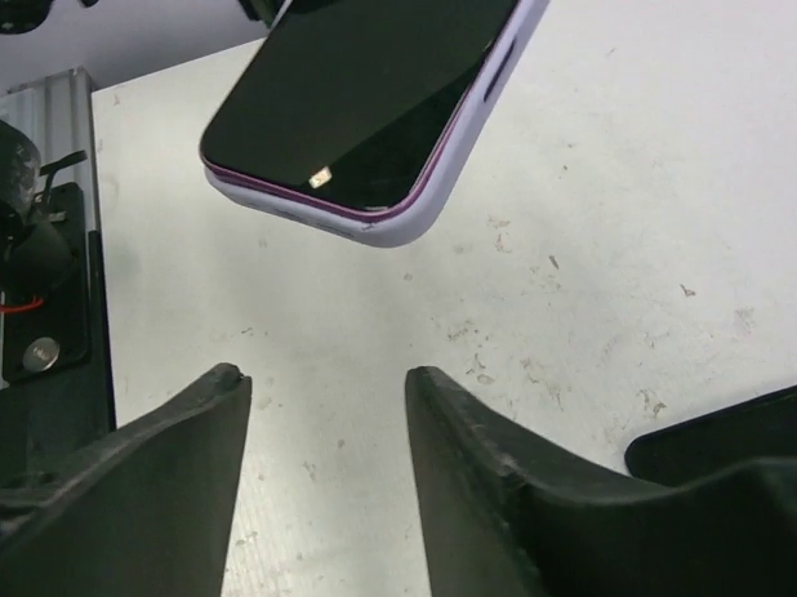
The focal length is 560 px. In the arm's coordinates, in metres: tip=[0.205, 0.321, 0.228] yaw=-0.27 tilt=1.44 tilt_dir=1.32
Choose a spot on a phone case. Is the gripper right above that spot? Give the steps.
Phone case: at (383, 228)
Spot straight below the gripper: (385, 536)
Offset right in the picture ~ 0.019 m
Offset up in the picture ~ 0.021 m
Picture right, in the arm's axes = (cos(yaw), sin(yaw)) = (cos(-0.27), sin(-0.27)) = (0.964, -0.267)
Picture up, in the arm's axes = (-sin(yaw), cos(yaw)) = (0.267, 0.964)
Move = offset right * picture right + offset up * picture up = 0.019 * (0.964, -0.267) + 0.021 * (0.267, 0.964) = (0.024, 0.015) m
New position = tip + move = (0.205, 0.321) + (0.024, 0.015) = (0.229, 0.336) m
Length of the move = sqrt(0.024**2 + 0.015**2) = 0.028 m
Lined up (within 0.02 m)? 0.028 >= 0.02, so no
